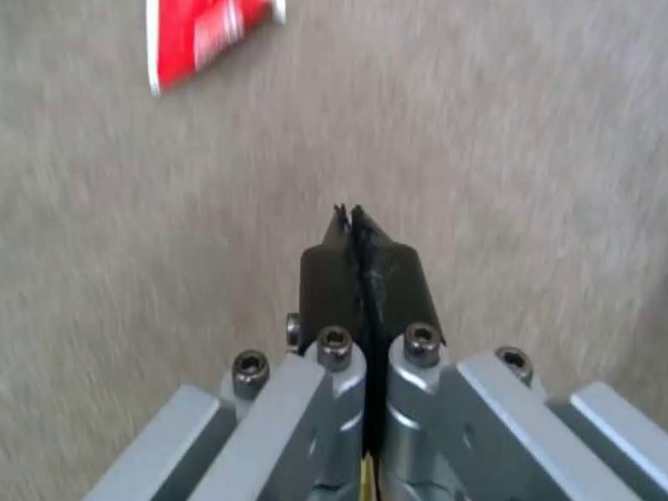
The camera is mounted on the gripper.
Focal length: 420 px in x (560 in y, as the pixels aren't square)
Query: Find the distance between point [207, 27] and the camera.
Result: 26.5 centimeters
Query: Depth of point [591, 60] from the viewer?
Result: 33.8 centimeters
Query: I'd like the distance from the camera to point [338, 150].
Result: 27.8 centimeters
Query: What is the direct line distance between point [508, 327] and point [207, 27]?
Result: 23.9 centimeters
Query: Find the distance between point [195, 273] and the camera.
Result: 24.1 centimeters
